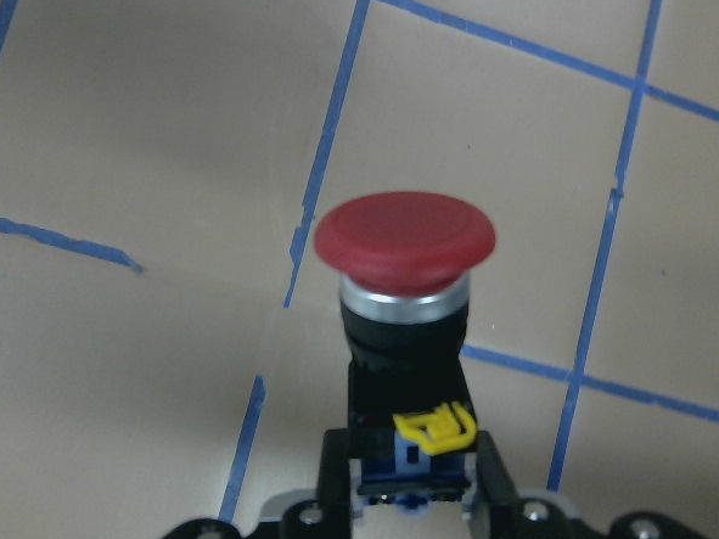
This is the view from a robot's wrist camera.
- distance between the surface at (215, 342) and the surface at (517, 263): 24 cm
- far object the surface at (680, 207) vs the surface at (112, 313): the surface at (680, 207)
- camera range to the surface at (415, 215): 12 cm
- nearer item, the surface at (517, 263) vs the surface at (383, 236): the surface at (383, 236)
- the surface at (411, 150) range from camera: 43 cm
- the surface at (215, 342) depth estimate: 40 cm
